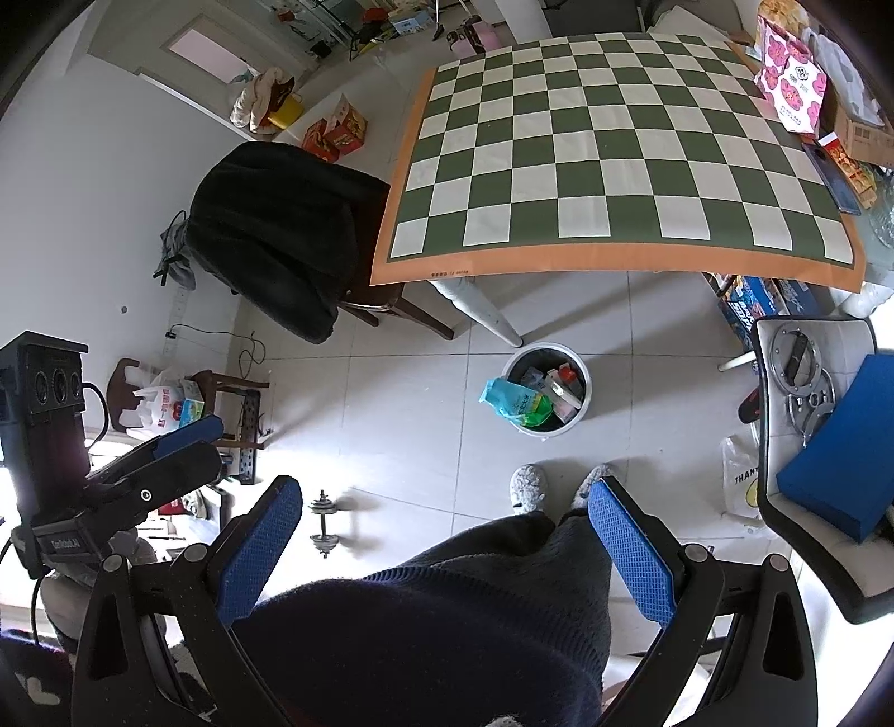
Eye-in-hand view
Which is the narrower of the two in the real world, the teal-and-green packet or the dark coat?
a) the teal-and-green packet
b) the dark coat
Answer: a
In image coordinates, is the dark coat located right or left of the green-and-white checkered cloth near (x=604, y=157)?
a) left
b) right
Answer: a
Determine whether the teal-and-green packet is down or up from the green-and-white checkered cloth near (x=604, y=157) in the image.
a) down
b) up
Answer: a
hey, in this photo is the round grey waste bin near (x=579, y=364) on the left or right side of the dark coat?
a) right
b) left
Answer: a
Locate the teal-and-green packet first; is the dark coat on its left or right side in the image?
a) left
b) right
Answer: a
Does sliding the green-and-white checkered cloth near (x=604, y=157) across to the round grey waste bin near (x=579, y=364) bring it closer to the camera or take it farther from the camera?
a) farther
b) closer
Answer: a
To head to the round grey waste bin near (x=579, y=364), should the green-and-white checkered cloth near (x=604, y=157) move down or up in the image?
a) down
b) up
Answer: a
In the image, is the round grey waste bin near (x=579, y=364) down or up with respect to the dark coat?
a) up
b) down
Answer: b
